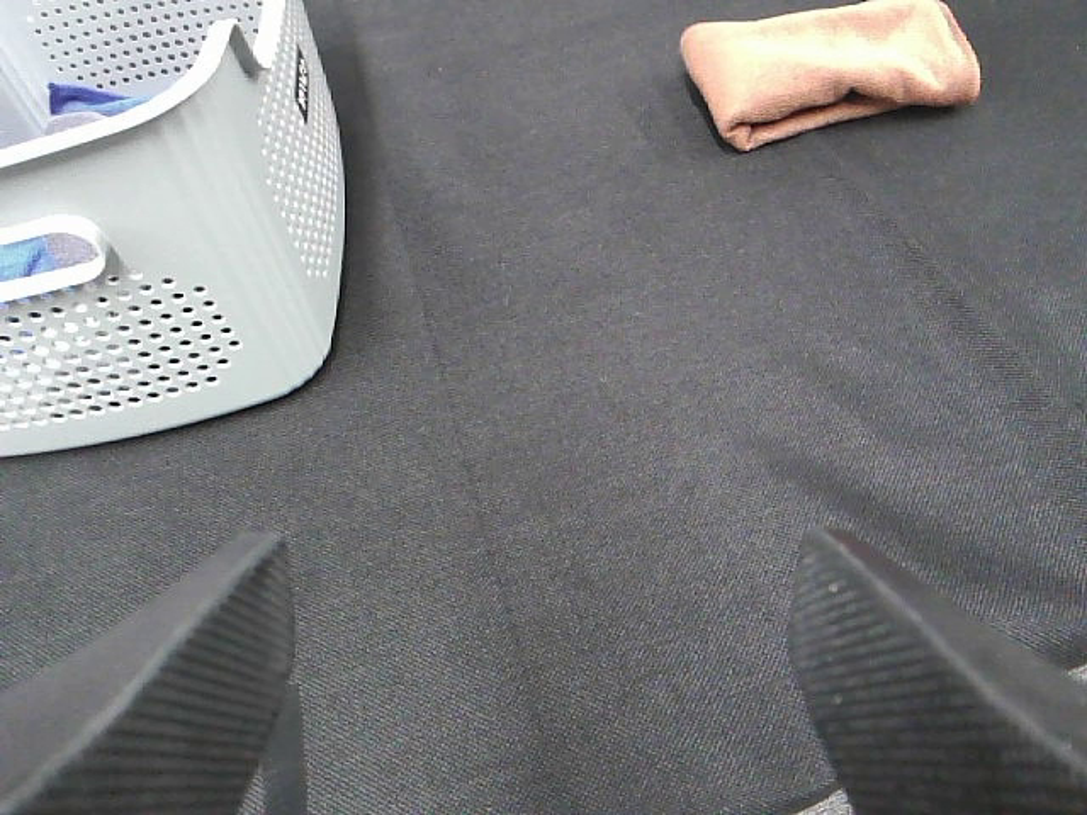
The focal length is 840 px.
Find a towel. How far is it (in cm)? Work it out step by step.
Location: (833, 70)
Endpoints: (701, 92), (965, 35)
Apparent span = √((965 − 701)² + (92 − 35)²) = 270 px
Real span ≈ 18.1 cm
Depth = focal length × real span / apparent span = 840 × 18.1 / 270 = 56.3 cm
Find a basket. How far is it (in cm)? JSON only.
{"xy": [155, 253], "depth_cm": 36.2}
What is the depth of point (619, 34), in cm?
66.2
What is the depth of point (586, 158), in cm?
56.7
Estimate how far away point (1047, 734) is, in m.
0.069
